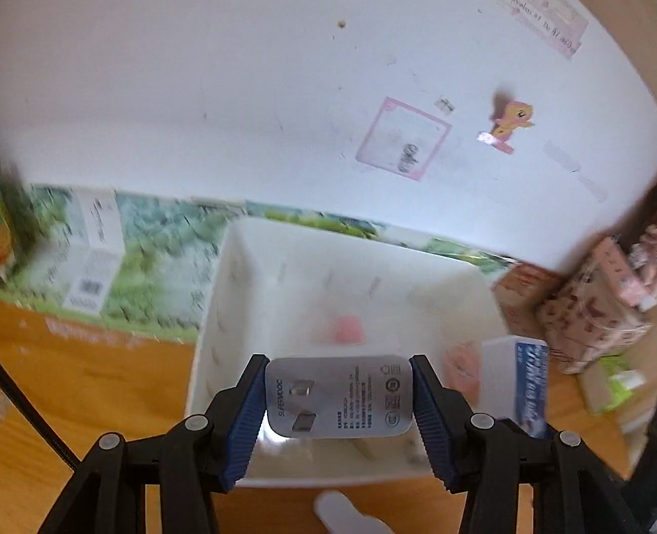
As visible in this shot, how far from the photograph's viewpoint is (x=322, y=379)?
0.311 feet

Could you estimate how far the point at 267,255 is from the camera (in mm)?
345

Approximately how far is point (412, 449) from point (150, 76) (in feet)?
1.373

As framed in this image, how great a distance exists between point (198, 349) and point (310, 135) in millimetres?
200

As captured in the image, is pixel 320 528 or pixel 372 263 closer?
pixel 320 528

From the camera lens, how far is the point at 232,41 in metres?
0.191

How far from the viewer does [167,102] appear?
0.220 m

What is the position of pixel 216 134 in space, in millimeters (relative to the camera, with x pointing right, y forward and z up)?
(-101, 250, 120)

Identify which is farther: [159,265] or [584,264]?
[584,264]

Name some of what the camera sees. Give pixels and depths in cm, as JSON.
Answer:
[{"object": "white charger", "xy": [339, 397], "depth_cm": 9.5}]

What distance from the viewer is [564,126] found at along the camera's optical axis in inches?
9.65

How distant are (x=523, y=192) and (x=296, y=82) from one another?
282 mm

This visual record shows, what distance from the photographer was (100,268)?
1.012 ft

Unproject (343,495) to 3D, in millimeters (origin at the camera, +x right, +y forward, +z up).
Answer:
(11, 215, -195)

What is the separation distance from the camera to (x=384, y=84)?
0.753 feet

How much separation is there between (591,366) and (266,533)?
56.9 cm

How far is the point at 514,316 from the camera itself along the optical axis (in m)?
0.466

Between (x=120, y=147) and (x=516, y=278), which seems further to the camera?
(x=516, y=278)
